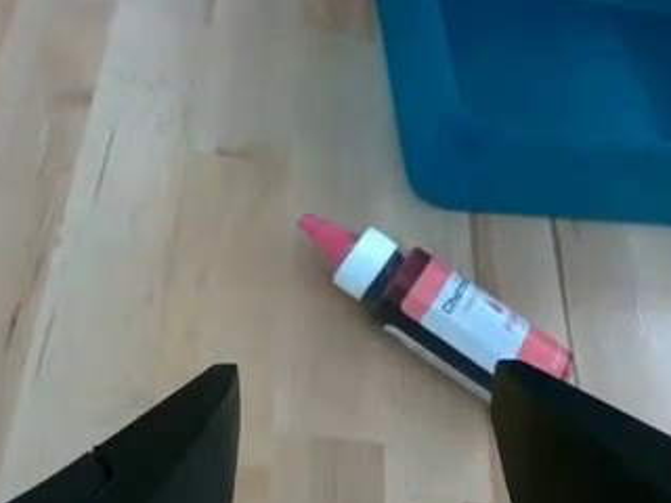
> Distance of the spot at pixel (x=424, y=22) from the lens? [centimeters] Reply in plain English.
About 29.9cm.
> Need depth of the spot at pixel (x=63, y=172) from the camera. [centimeters] Reply in plain English.
Looks like 27.7cm.
> Measure the spot at pixel (x=74, y=137) to the spot at pixel (x=495, y=395), straight line. [centimeters] Reply in plain English.
Around 23.6cm.
> dist the spot at pixel (x=424, y=22) to the spot at pixel (x=63, y=172)? [centimeters] Reply in plain English.
Roughly 16.4cm in a straight line.
